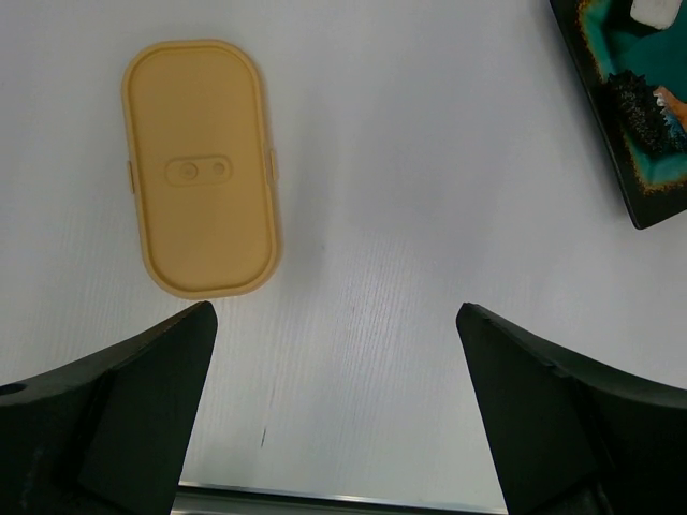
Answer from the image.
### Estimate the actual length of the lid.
186 mm

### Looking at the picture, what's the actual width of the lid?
101 mm

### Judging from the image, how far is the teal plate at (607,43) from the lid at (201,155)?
328 mm

